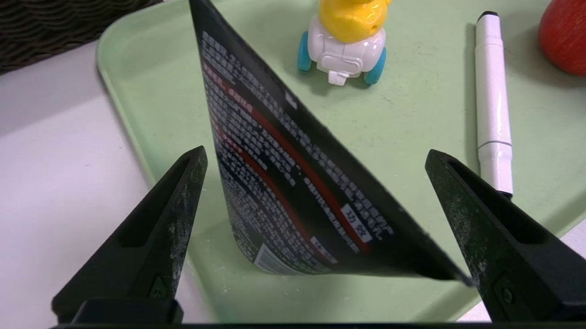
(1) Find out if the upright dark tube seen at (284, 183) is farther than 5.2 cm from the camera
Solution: yes
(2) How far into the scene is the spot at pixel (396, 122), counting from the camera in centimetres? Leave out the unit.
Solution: 19.7
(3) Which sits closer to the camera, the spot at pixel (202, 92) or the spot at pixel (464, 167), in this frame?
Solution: spot at pixel (464, 167)
